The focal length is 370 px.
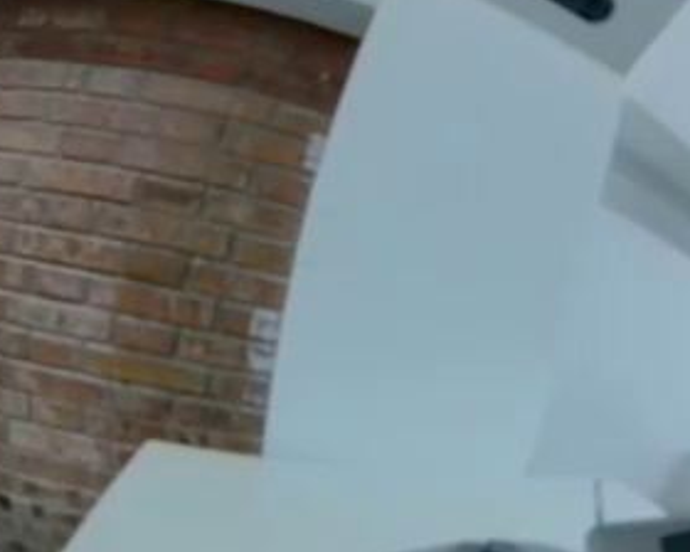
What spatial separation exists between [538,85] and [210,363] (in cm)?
68.4

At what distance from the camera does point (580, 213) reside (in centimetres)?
49.2

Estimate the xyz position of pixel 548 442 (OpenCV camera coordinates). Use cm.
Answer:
(45.0, 37.8, 69.9)

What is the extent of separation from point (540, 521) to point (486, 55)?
0.668 metres

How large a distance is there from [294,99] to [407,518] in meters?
0.663

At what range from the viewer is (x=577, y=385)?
2.300ft

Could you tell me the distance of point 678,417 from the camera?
73.6 cm

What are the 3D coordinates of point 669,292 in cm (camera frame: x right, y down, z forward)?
(81.0, 0.3, 71.4)

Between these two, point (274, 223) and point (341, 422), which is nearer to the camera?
point (341, 422)

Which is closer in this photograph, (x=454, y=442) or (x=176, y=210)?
(x=454, y=442)

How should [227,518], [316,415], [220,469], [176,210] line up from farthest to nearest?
[176,210] > [316,415] > [220,469] > [227,518]

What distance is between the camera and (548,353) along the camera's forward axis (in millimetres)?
492

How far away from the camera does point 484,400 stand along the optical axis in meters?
0.487

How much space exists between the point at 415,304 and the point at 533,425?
276 millimetres

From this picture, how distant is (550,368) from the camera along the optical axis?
0.492 m

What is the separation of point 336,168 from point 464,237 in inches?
7.26

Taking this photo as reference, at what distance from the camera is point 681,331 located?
724 mm

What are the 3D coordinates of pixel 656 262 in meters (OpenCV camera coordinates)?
(0.745, -0.070, 0.708)

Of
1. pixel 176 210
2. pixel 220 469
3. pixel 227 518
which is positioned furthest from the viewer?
pixel 176 210

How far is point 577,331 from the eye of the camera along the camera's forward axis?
0.694 metres

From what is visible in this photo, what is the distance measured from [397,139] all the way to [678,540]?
490 millimetres

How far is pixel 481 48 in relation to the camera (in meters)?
0.480

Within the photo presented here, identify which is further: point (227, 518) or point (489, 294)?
point (489, 294)
